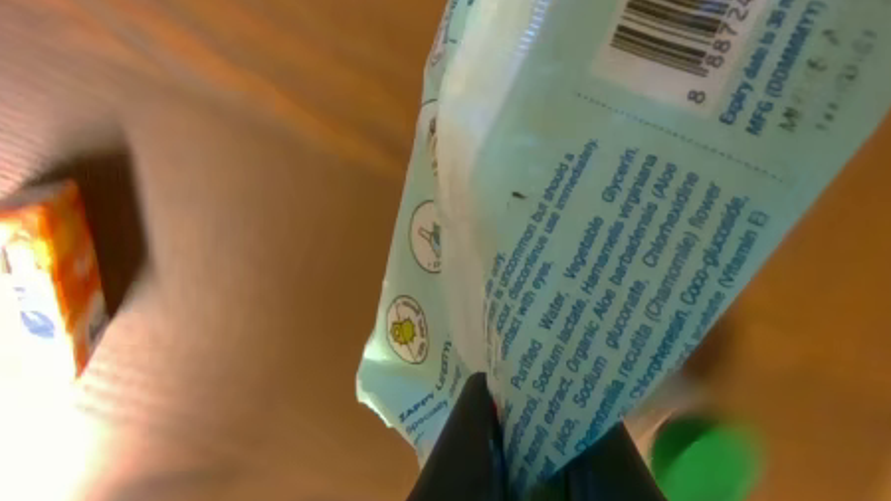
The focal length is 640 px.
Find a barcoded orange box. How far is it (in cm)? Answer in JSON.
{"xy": [34, 240], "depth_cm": 25.8}
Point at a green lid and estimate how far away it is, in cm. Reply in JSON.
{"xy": [707, 454], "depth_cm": 37.5}
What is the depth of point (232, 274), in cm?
32.8
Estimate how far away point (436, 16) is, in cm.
34.1
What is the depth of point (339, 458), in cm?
37.2
